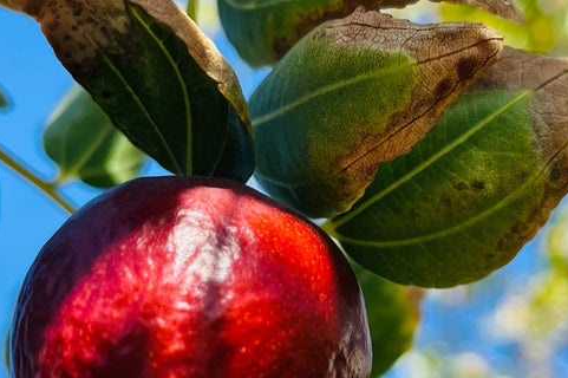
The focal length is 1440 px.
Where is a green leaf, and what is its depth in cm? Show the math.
Location: (358, 104)
Edges: (256, 175), (474, 24)
Apparent size = sqrt((474 - 256)^2 + (175 - 24)^2) = 265 px
Actual size ≈ 2.5 cm
Distance = focal length * actual size / apparent size = 1440 * 2.5 / 265 = 13.6 cm
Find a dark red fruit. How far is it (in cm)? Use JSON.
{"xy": [191, 365], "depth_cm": 13.1}
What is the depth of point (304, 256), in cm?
13.8
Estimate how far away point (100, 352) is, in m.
0.133
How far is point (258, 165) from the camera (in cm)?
15.6
